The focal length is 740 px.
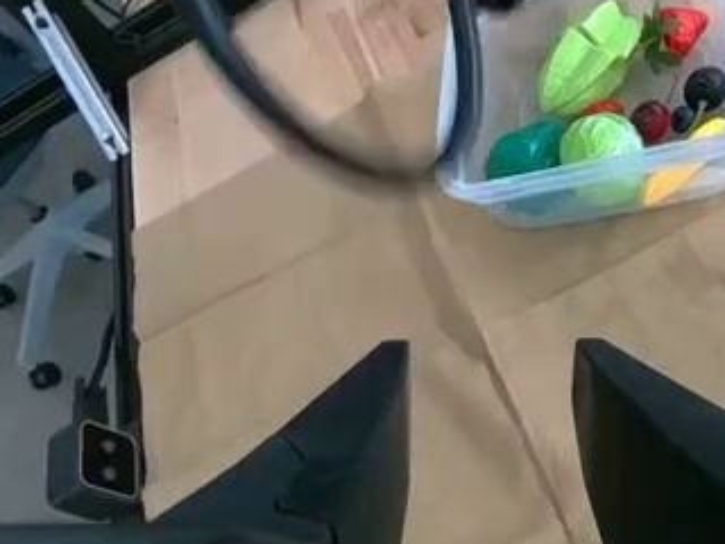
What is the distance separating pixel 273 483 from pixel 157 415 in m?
0.45

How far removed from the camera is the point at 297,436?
0.08m

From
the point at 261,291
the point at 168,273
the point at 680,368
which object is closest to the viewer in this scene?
the point at 680,368

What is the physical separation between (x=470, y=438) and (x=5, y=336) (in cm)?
206.2

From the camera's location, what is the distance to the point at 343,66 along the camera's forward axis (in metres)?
0.59

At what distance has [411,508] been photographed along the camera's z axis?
379mm

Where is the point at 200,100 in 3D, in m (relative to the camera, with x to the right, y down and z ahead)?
(-0.143, -0.153, 0.667)

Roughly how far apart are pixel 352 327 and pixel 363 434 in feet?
1.25

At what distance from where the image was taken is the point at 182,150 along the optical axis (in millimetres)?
640

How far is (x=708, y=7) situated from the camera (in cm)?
41.8

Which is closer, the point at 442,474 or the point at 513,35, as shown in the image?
the point at 442,474

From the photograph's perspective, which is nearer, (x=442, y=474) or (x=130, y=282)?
(x=442, y=474)

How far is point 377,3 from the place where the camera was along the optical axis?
61.8cm

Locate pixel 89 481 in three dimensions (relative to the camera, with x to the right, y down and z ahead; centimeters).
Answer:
(-15.1, 11.7, 43.0)

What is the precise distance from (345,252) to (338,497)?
1.403 feet

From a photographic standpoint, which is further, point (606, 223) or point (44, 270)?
point (44, 270)

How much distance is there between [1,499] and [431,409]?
5.724 ft

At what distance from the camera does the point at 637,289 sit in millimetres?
378

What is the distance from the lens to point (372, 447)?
0.07 m

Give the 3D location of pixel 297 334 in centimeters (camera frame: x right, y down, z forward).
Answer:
(-3.9, 3.9, 47.2)

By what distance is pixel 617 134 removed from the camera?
37.1cm

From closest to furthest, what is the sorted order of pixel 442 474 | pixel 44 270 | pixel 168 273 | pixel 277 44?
pixel 442 474, pixel 168 273, pixel 277 44, pixel 44 270

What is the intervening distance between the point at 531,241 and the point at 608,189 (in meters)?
0.07
